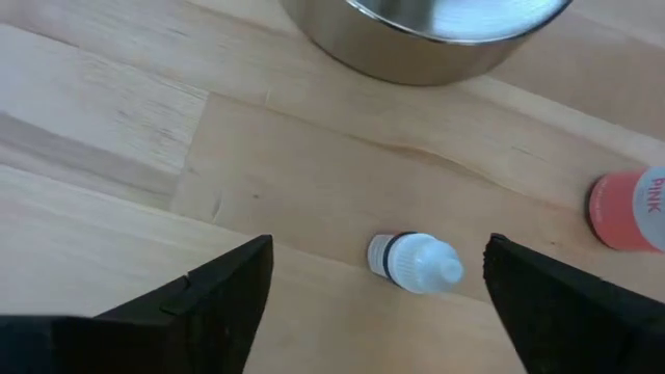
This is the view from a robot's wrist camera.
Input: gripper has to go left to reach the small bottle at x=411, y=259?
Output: No.
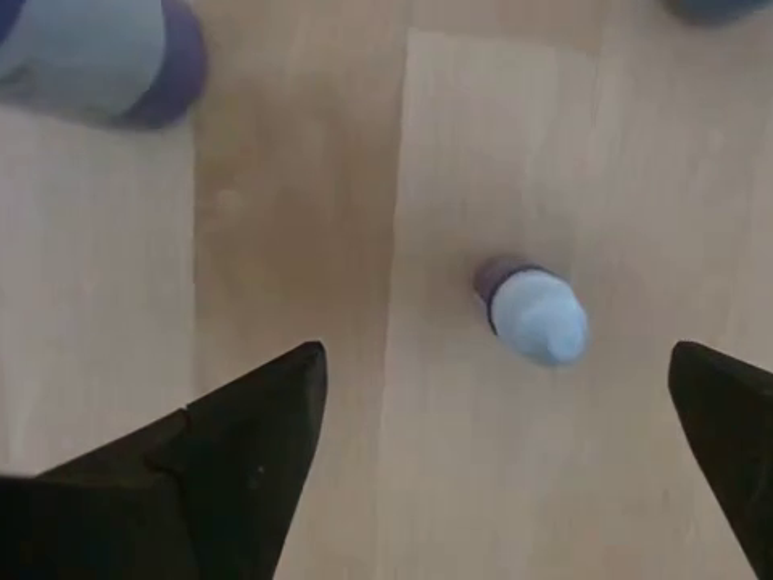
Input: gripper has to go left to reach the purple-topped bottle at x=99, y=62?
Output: Yes.
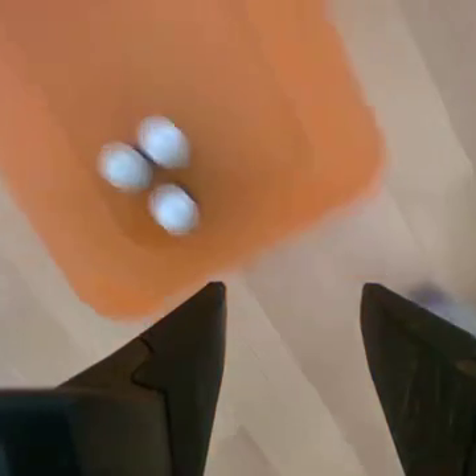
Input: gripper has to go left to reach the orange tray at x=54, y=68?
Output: Yes.
